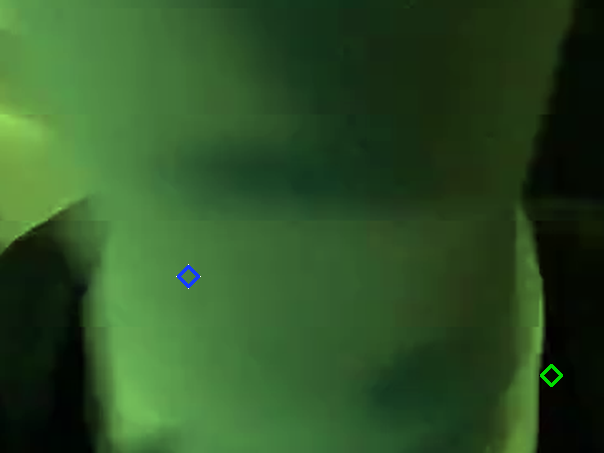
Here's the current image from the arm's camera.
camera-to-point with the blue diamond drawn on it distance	6cm
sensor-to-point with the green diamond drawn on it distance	7cm
